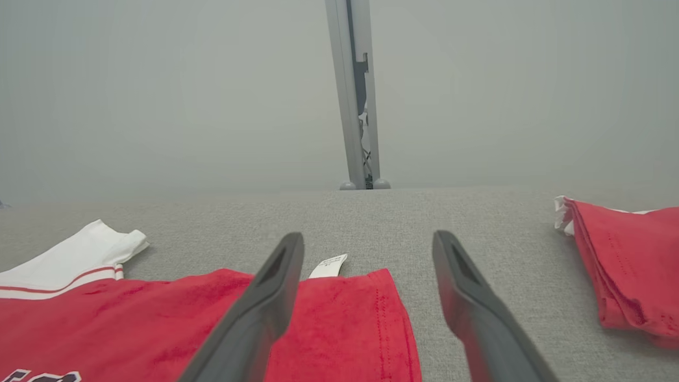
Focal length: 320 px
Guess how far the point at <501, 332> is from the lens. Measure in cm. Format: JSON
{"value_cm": 6.5}

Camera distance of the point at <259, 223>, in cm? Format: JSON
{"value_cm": 36.1}

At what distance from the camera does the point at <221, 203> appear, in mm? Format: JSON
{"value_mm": 431}

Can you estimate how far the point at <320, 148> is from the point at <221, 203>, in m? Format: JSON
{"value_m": 0.309}

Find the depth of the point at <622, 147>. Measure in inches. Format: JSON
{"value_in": 22.9}

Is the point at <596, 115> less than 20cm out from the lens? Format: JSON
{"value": false}

